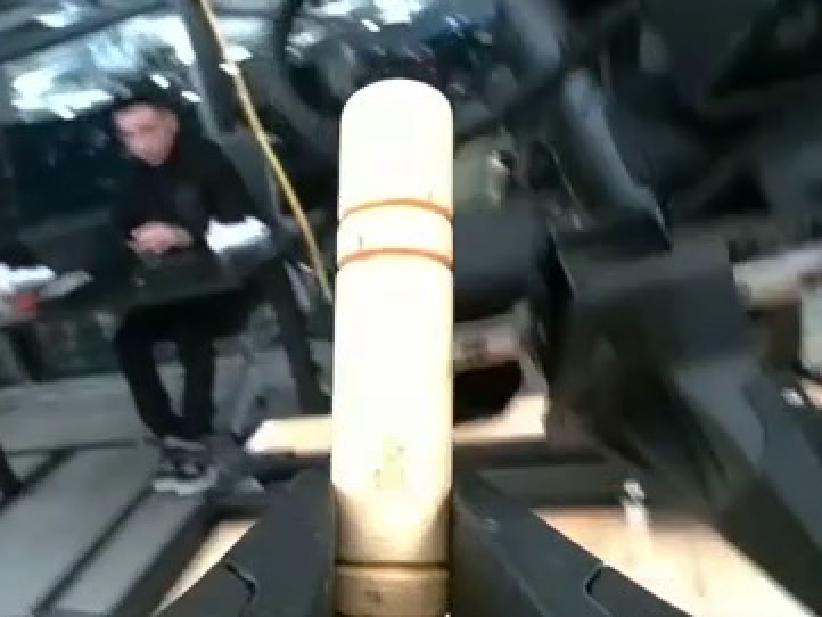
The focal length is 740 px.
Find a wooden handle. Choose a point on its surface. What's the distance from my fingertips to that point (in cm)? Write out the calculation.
Where the fingertips would meet: pixel (384, 504), depth ≈ 11.0 cm
Wooden handle: pixel (392, 247), depth ≈ 10.7 cm
Ahead = object depth − fingertip depth = 10.7 − 11.0 = -0.3 cm
Right of the fingertips ≈ 0.1 cm
Down from the fingertips ≈ -3.8 cm
Total distance = √(ahead² + right² + down²) = √((-0.3)² + 0.1² + (-3.8)²) = 3.8 cm
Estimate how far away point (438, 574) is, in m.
0.100
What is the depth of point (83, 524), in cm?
253.5
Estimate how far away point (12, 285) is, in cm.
249.7
